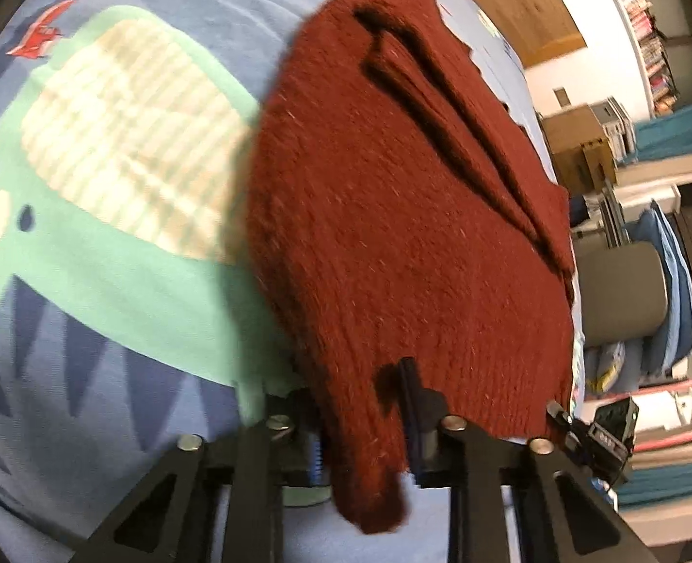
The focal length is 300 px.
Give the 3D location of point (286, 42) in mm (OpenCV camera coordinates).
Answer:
(-41, -155, 146)

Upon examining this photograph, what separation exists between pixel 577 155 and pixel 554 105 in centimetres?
43.1

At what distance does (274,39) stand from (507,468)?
0.24 metres

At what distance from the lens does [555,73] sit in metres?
1.19

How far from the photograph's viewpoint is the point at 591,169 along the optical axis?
52.00 inches

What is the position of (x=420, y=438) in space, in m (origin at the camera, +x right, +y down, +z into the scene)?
(0.022, 0.047, 0.079)

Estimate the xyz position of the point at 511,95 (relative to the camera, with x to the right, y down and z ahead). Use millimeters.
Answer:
(467, -540, 640)

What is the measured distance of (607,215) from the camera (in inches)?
47.56

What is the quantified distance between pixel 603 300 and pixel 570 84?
1490mm

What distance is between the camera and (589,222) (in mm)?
1458

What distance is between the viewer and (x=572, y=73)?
1119 mm

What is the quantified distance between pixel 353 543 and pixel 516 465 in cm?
11.8

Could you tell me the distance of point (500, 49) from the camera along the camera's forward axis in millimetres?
879

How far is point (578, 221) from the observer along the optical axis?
1468 mm

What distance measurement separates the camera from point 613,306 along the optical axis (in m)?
0.79

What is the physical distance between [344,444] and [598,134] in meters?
2.10

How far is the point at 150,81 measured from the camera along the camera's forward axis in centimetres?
9.6
